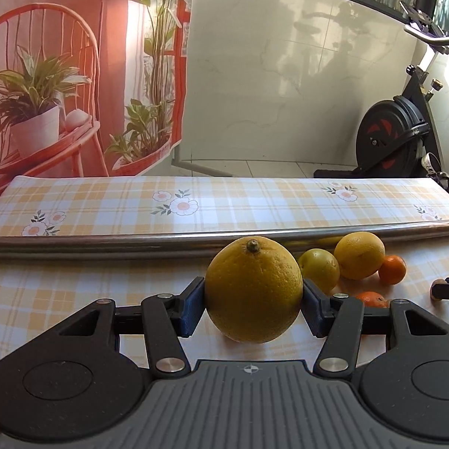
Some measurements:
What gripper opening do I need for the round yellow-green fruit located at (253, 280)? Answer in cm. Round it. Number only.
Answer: 5
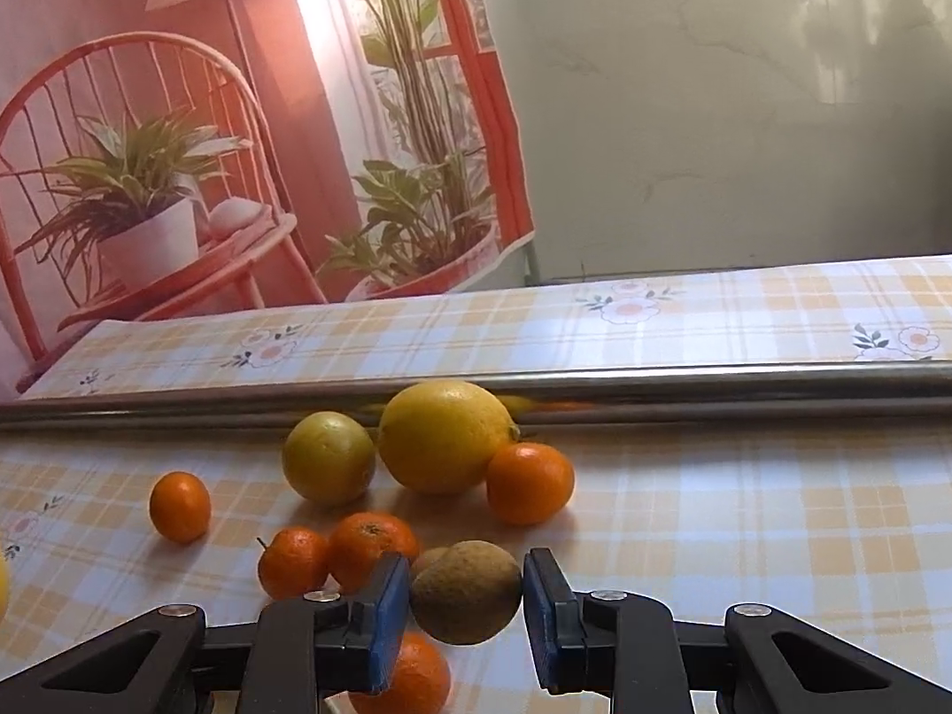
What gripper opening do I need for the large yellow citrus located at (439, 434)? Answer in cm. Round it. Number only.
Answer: 5
